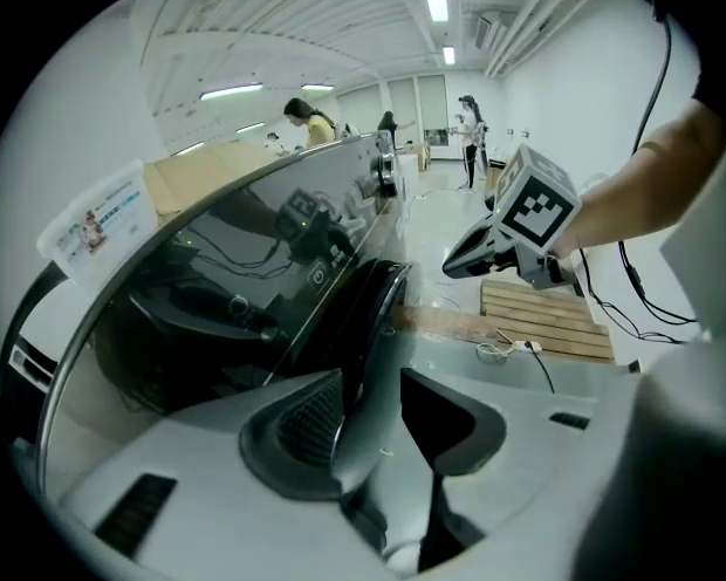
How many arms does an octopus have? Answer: An octopus has eight arms.
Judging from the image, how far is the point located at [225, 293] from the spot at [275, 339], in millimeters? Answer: 41
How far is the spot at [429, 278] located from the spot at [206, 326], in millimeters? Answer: 1546
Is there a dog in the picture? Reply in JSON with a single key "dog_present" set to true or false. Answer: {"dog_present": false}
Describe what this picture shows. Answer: A fisheye view from a gripper shows a shiny dark appliance-like panel with a knob, a person's arm by a second gripper carrying a black-and-white marker cube, and several people in a white room behind.
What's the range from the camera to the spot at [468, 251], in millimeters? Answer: 213
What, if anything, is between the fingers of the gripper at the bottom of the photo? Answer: Its fingers are open and nothing appears to be held between them.
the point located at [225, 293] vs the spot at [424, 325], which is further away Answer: spot at [424, 325]
